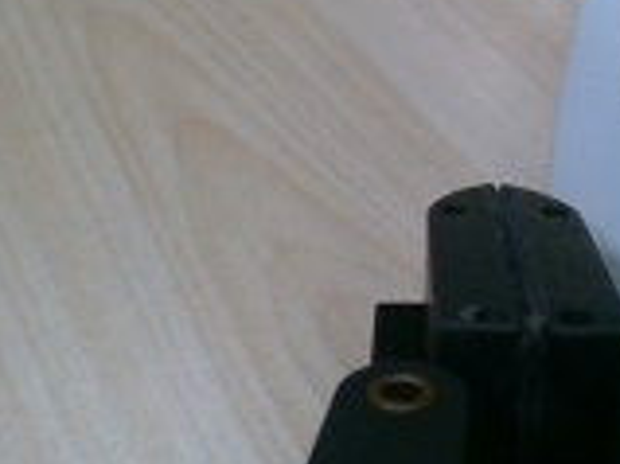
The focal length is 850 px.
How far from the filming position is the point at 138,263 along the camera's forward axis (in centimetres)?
15.9

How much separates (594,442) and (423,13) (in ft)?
0.366

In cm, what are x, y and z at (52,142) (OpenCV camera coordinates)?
(-5.1, -1.8, 17.8)

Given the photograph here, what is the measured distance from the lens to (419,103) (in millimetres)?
158

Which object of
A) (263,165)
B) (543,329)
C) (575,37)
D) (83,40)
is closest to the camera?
(543,329)

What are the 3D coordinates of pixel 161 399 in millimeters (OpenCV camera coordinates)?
(-24, 28, 145)

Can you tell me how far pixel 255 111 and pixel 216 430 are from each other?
0.062 metres

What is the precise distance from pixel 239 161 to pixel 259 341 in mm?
37

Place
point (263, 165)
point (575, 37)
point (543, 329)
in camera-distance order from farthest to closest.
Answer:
point (263, 165) > point (575, 37) > point (543, 329)

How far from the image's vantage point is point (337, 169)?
0.512ft

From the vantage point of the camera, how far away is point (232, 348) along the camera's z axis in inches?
5.72

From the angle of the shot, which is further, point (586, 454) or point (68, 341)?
point (68, 341)

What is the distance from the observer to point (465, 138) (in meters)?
0.151

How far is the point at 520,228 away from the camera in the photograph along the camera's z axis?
93 mm

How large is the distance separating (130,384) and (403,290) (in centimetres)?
4.8

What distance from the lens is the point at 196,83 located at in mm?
174

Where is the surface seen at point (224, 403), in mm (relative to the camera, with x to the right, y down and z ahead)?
(-13, 28, 141)

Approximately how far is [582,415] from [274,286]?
8.0 cm

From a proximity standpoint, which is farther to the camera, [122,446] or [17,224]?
[17,224]

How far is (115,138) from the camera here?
0.570ft

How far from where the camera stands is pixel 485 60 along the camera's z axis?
158 mm

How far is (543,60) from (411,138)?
2.9 centimetres

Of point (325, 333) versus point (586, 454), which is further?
point (325, 333)
